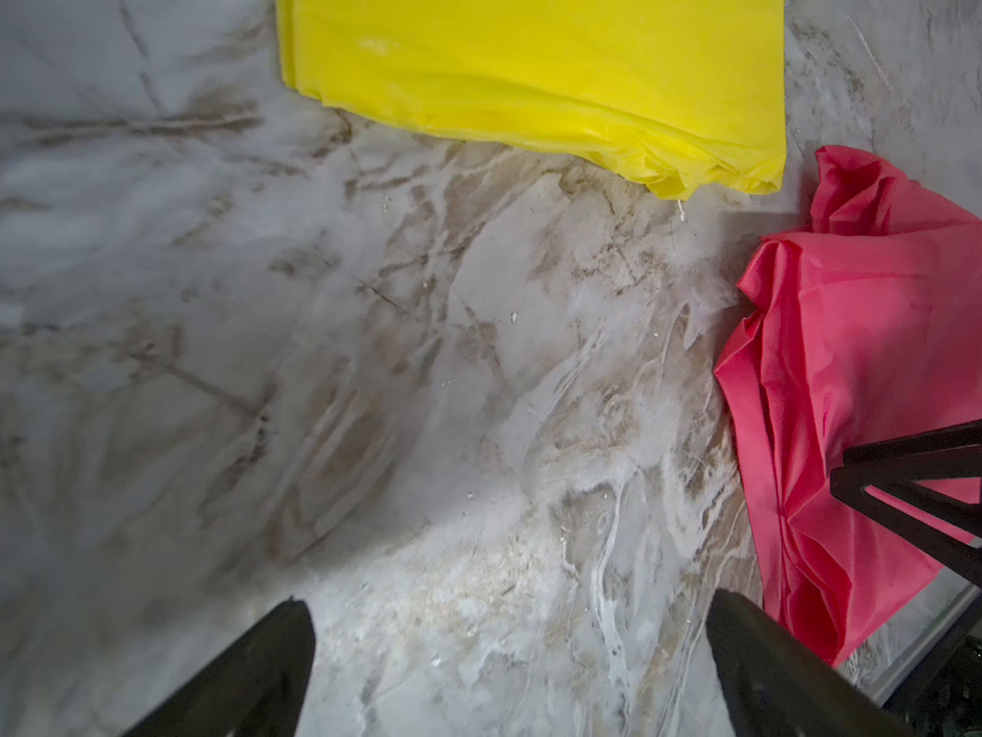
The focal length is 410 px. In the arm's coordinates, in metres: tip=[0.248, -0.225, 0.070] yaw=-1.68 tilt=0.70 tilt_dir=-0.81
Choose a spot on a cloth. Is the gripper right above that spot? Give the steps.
Cloth: pixel (864, 354)
Spot straight below the gripper: (435, 541)
Gap right in the picture ≈ 0.222 m
Gap up in the picture ≈ 0.069 m
Picture right, in the arm's axes = (cos(yaw), sin(yaw)) = (cos(-1.68), sin(-1.68)) = (-0.109, -0.994)
Picture up, in the arm's axes = (-sin(yaw), cos(yaw)) = (0.994, -0.109)
Move = gap right * picture right + gap up * picture up = 0.222 * (-0.109, -0.994) + 0.069 * (0.994, -0.109) = (0.044, -0.228) m
New position = tip + move = (0.248, -0.225) + (0.044, -0.228) = (0.292, -0.453) m
Distance to move = sqrt(0.044^2 + (-0.228)^2) = 0.232 m
Lined up (within 0.02 m)? 0.232 >= 0.02, so no
